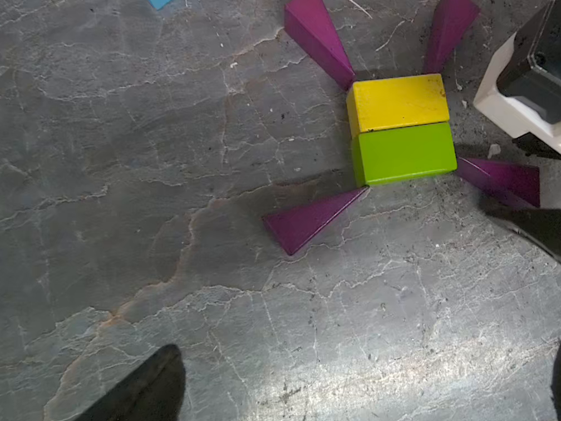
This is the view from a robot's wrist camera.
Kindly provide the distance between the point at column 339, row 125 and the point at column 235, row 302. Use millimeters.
120 mm
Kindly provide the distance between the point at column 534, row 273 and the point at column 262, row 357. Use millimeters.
187 mm
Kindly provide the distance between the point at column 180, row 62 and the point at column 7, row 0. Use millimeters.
101 mm
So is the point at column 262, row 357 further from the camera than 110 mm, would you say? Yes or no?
yes
